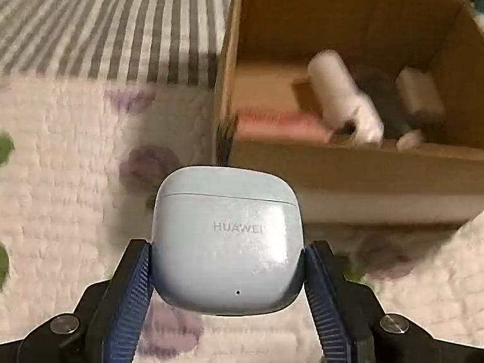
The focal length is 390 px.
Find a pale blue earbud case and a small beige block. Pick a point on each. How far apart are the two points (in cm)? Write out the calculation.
Pale blue earbud case: pixel (226, 239), depth ~ 10.7 cm
Small beige block: pixel (418, 91), depth ~ 34.4 cm
Gap in the image plane ~ 20.5 cm
Depth gap = 34.4 - 10.7 = 23.7 cm
Total distance = sqrt(gap in the image plane**2 + depth gap**2) = sqrt(20.5**2 + 23.7**2) = 31.3 cm
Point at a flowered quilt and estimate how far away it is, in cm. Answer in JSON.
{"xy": [39, 198], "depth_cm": 26.5}
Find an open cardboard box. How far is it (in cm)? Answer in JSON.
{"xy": [369, 154], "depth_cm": 19.7}
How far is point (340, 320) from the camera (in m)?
0.075
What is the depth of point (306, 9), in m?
0.336
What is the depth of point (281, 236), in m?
0.110
